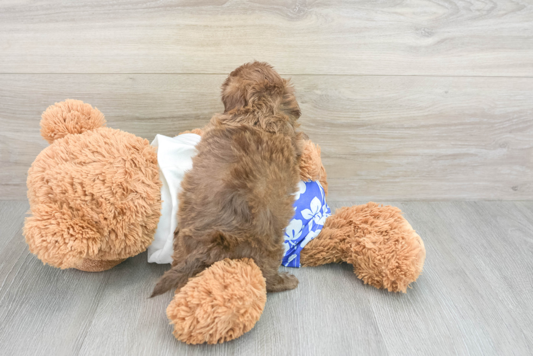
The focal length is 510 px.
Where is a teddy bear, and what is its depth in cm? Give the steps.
Position in the image: (126, 214)
Opposite edges: (29, 184), (415, 279)
Apparent span = sqrt((415 - 29)^2 + (279 - 184)^2) = 398 px
Actual span: about 42.7 cm
Distance from the camera = focal length * actual span / apparent span = 510 * 42.7 / 398 = 54.7 cm
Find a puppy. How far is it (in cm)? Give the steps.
Position in the image: (241, 181)
Opposite edges: (181, 287), (271, 67)
Apparent span = sqrt((271 - 181)^2 + (287 - 67)^2) = 238 px
Actual span: about 25.1 cm
Distance from the camera = focal length * actual span / apparent span = 510 * 25.1 / 238 = 53.8 cm
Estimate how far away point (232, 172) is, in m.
0.521
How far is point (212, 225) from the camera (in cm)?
52.0
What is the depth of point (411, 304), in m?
0.573
